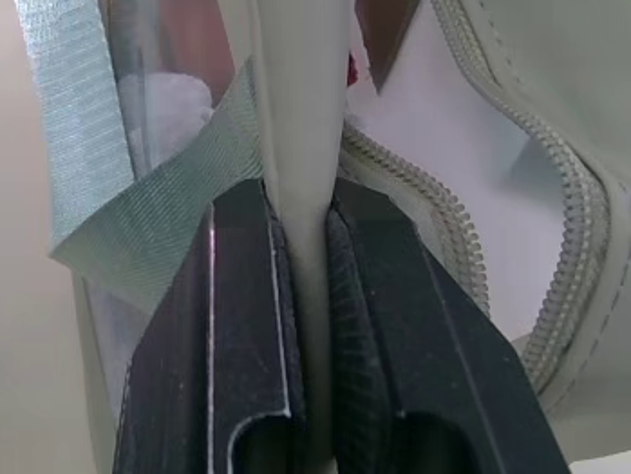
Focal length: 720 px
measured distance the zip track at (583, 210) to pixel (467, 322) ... 2.9cm
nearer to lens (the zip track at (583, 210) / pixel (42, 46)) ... The zip track at (583, 210)
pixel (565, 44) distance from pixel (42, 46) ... 12.3cm
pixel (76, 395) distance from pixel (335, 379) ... 14.0cm
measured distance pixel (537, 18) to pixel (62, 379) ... 15.2cm
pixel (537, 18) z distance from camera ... 11.1cm
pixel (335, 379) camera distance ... 7.5cm
